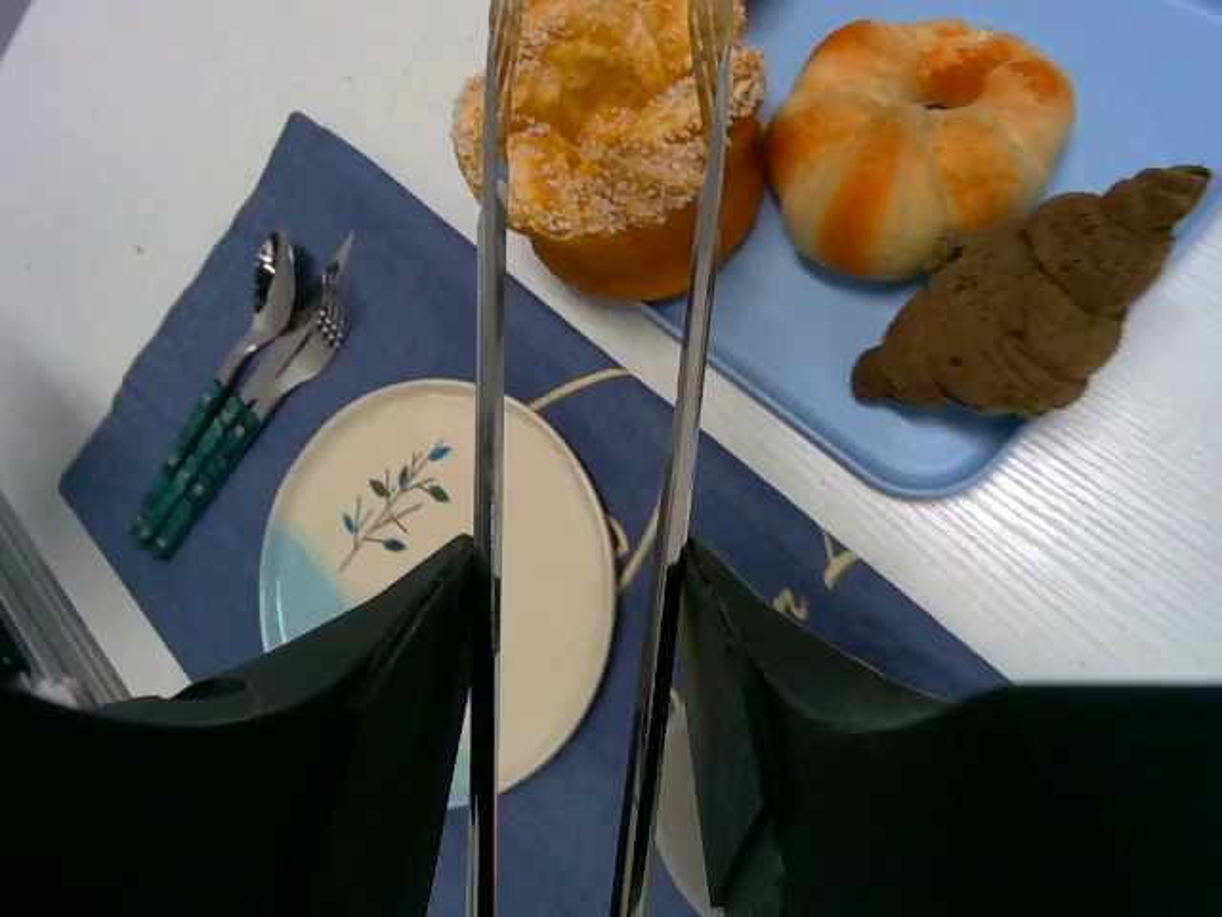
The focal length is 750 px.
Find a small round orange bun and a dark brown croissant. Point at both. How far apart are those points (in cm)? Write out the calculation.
Small round orange bun: at (923, 138), depth ~ 26.6 cm
Dark brown croissant: at (1032, 297), depth ~ 23.3 cm
Difference in the image plane ~ 6.8 cm
Depth difference = 26.6 - 23.3 = 3.3 cm
Total distance = sqrt(difference in the image plane**2 + depth difference**2) = sqrt(6.8**2 + 3.3**2) = 7.6 cm
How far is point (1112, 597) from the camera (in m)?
0.272
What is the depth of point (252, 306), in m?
0.444
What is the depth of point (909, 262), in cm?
28.1
